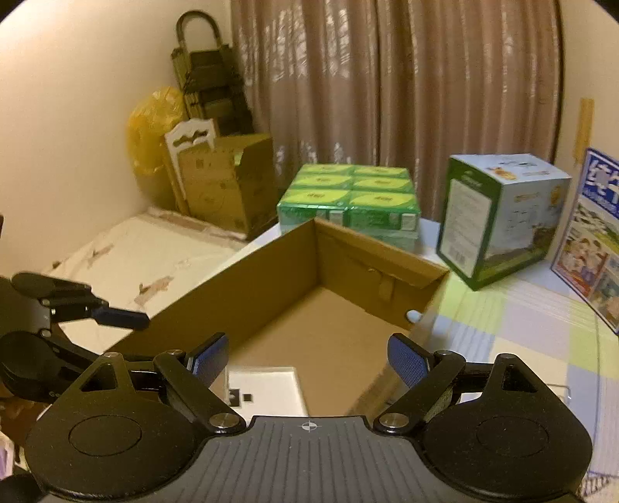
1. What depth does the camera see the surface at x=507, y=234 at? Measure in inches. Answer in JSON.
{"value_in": 15.5}
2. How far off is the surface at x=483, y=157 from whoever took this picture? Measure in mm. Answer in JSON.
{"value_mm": 417}
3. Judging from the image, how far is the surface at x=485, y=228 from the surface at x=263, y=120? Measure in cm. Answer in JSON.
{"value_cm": 172.4}
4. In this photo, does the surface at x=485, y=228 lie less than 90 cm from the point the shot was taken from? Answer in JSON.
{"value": true}
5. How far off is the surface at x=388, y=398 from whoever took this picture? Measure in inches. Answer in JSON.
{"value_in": 10.9}
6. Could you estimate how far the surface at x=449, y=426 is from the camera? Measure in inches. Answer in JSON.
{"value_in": 2.0}
